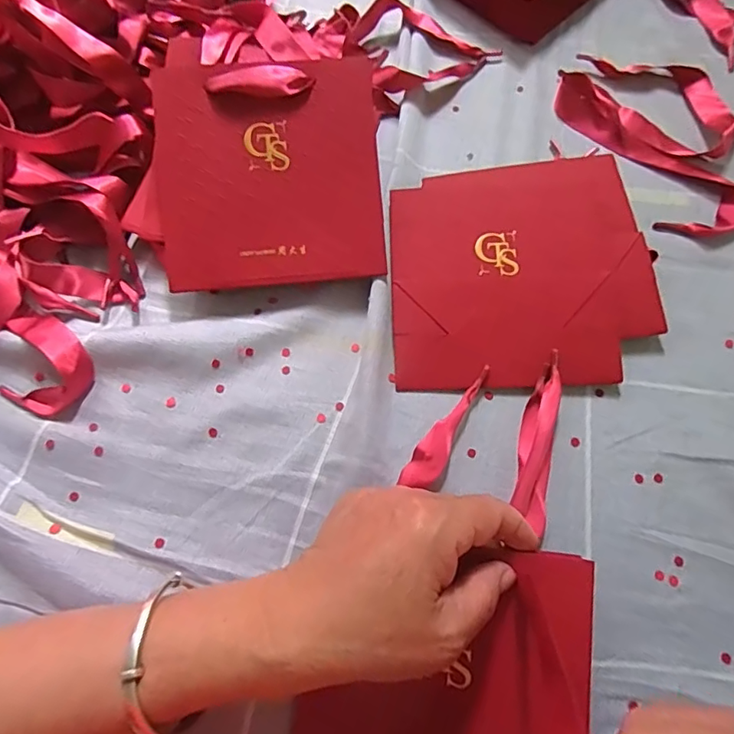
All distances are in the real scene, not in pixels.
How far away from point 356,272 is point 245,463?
13.6 centimetres

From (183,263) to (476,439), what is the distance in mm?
212

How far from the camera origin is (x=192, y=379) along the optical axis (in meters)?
0.322

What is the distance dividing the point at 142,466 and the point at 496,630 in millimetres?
214

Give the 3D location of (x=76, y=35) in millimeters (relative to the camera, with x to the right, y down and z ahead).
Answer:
(-188, -215, 333)

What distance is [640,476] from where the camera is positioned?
0.297 m

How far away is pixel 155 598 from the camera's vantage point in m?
0.228

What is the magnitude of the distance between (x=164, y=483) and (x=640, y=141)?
41.2 cm

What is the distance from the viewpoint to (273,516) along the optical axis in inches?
11.65

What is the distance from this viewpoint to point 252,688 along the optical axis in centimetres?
20.3

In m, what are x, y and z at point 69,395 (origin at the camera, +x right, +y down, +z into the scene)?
(-0.178, 0.017, 0.317)

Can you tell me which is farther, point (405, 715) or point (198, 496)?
point (198, 496)

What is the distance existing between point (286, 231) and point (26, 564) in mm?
235

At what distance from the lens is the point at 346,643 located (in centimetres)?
20.4

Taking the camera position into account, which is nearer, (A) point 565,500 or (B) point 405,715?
(B) point 405,715

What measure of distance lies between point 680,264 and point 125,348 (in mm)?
371

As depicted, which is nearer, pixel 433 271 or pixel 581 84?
pixel 433 271

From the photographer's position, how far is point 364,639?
0.671 feet

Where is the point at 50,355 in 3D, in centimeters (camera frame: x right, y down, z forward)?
(-18.7, -0.7, 31.3)

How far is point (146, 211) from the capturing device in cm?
33.9

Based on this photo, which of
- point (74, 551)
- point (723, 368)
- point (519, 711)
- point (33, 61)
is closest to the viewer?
point (519, 711)

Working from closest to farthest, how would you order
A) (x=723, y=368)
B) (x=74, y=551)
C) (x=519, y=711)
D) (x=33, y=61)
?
1. (x=519, y=711)
2. (x=74, y=551)
3. (x=723, y=368)
4. (x=33, y=61)

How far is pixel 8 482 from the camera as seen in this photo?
11.96 inches
